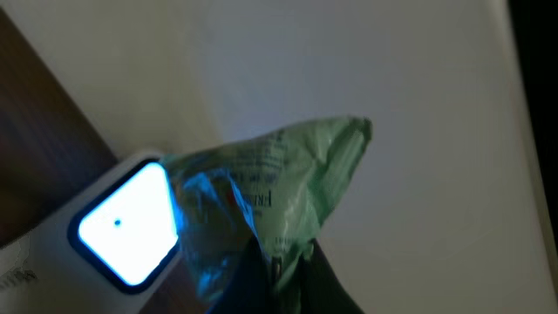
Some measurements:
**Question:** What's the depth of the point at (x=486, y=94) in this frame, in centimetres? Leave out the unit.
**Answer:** 22.8

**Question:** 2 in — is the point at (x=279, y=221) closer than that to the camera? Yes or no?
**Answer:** No.

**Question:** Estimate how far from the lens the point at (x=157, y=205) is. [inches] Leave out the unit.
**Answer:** 8.8

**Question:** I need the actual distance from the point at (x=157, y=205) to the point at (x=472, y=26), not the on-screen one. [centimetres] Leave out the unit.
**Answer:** 27.7

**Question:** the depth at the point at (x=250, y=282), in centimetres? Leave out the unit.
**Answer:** 6.3

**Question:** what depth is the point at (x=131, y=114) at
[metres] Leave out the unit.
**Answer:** 0.274

